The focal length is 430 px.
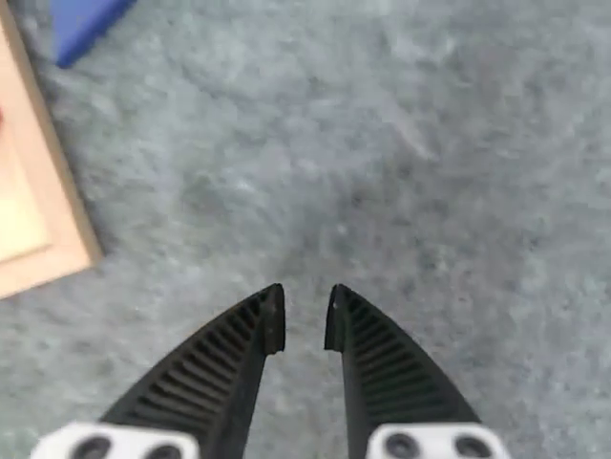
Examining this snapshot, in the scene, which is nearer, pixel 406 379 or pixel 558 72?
pixel 406 379

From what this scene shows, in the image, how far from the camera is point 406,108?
145 millimetres

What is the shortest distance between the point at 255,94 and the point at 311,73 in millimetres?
20

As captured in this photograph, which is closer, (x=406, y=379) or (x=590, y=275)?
(x=406, y=379)

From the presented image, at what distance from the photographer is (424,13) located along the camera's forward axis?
14.3cm

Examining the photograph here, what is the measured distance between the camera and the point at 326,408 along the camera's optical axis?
0.15 metres

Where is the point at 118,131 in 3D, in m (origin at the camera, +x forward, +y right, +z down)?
(0.146, -0.061, -0.031)

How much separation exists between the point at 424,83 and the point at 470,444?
11.1 cm

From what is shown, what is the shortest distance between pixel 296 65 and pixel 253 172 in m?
0.04

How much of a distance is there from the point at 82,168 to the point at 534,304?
0.16 metres

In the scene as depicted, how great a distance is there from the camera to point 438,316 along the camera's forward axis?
0.15m

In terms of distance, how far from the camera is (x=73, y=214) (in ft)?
0.47

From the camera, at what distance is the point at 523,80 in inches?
5.70

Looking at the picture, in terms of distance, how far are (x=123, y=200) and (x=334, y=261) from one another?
0.07 m

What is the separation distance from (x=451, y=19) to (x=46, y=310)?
167mm

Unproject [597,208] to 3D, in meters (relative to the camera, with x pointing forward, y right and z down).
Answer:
(0.149, 0.101, -0.005)

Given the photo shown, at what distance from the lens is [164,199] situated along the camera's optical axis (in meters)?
0.15

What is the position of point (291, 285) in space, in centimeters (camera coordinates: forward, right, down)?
(14.8, -0.3, 2.1)

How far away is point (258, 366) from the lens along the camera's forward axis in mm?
107

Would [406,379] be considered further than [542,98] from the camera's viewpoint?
No

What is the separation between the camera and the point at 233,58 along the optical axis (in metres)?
0.14
